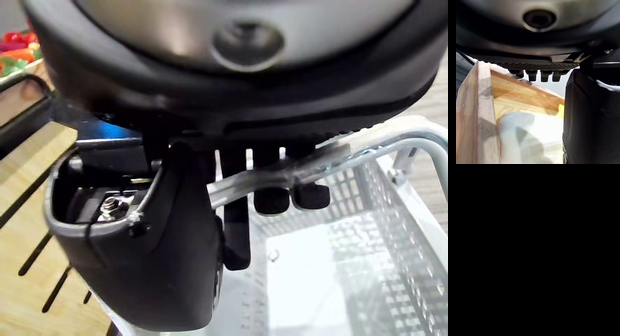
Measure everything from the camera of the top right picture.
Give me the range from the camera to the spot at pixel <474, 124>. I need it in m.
0.082
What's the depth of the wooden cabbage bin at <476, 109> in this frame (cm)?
8.8
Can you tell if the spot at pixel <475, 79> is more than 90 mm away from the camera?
Yep
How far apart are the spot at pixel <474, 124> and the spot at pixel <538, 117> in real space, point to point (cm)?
10.9
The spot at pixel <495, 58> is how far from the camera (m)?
0.060
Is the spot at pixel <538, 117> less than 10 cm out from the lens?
Nope
